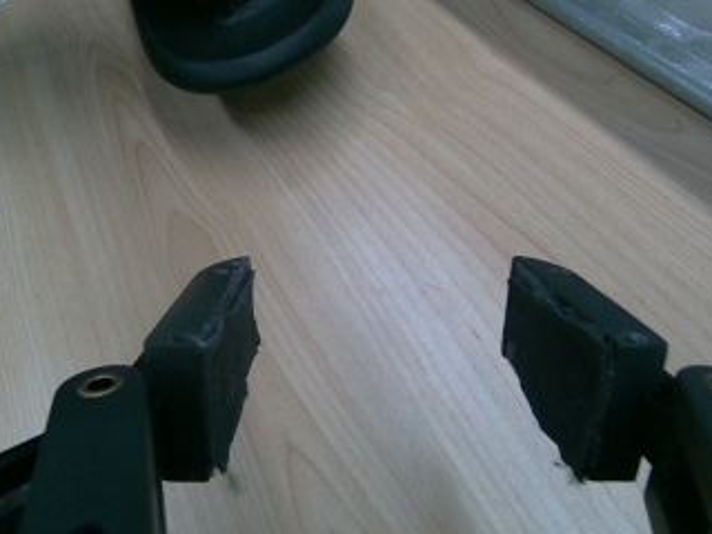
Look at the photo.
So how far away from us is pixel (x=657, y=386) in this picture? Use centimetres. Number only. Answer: 7.1
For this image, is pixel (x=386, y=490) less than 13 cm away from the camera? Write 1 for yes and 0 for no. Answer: 0
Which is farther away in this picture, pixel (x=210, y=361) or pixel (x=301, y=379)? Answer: pixel (x=301, y=379)
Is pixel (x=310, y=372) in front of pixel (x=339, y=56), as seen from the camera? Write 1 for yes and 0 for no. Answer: 1
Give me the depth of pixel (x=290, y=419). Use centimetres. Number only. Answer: 17.6
